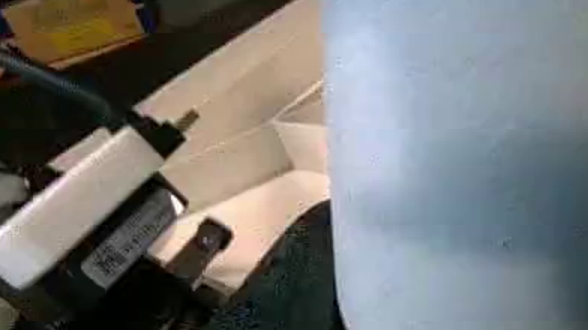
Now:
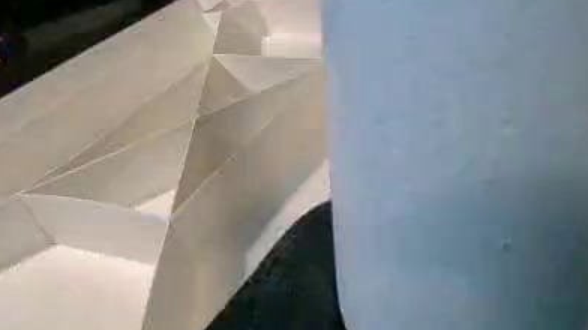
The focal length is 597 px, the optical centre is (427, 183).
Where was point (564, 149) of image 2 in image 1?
out of view
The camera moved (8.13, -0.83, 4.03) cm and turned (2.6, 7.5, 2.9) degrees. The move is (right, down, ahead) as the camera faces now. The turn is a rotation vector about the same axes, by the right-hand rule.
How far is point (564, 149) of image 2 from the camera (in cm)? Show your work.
In image 1: out of view, so can't triangulate
Estimated depth ~ 5.1 cm
